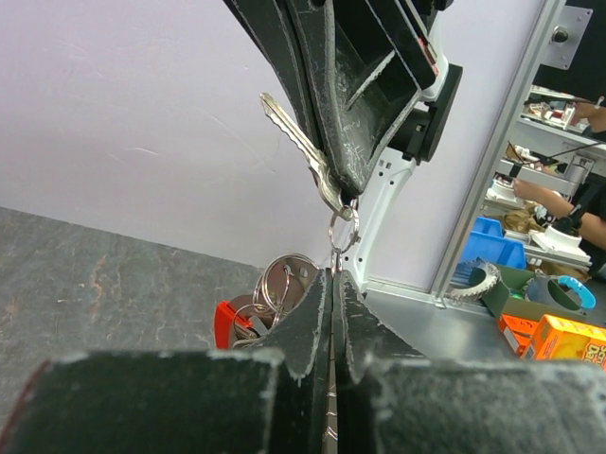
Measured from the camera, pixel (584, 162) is 82 centimetres away.
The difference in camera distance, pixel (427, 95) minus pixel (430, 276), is -39 centimetres.
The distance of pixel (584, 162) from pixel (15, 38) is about 114 centimetres.
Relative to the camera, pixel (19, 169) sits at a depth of 87 centimetres.
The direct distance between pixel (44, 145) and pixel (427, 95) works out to 75 centimetres.
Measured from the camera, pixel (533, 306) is 81 centimetres away.
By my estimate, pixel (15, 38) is 78 centimetres from the camera.
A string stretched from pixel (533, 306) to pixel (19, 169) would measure 109 centimetres.
